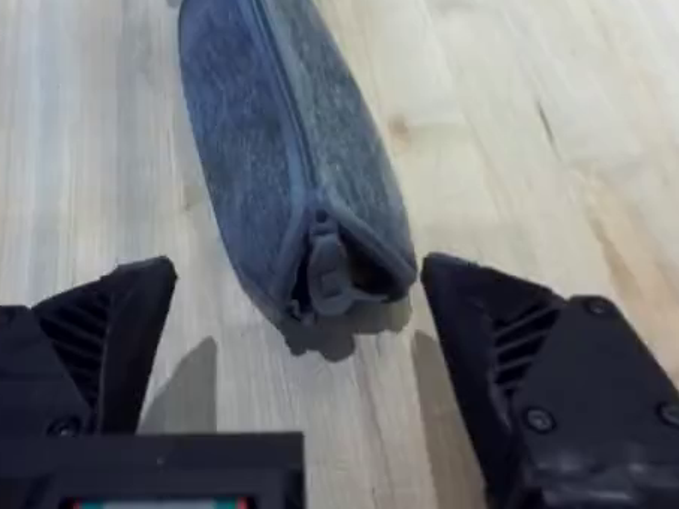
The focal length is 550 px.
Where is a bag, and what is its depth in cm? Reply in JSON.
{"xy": [296, 166], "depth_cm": 21.8}
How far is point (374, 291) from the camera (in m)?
0.231
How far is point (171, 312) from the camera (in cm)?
27.8
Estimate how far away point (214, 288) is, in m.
0.282
